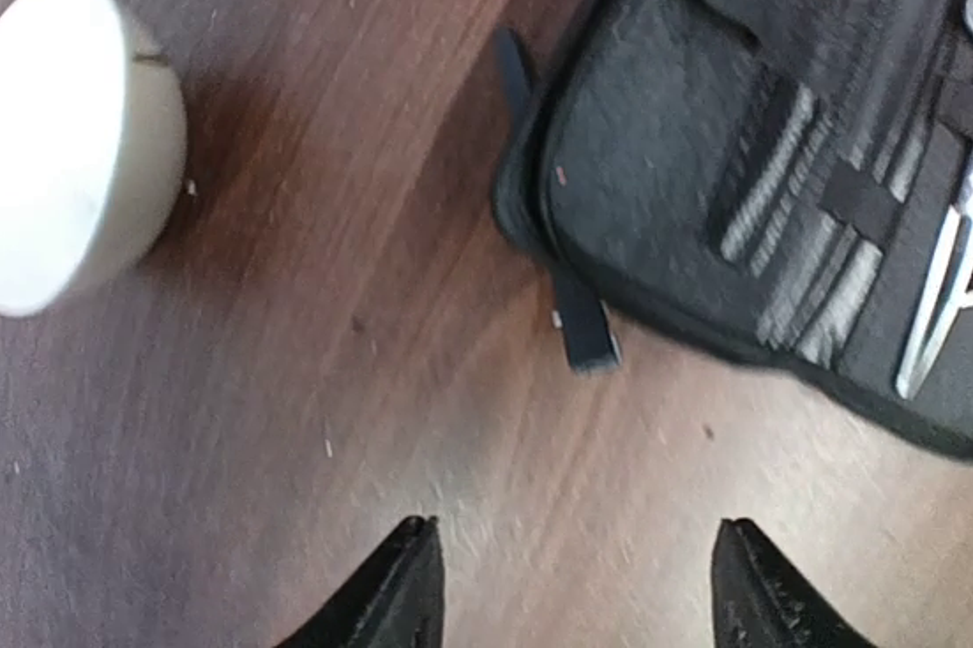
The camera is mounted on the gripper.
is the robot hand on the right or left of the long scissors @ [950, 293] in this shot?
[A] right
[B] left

[B] left

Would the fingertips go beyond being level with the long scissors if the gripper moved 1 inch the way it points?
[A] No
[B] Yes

[A] No

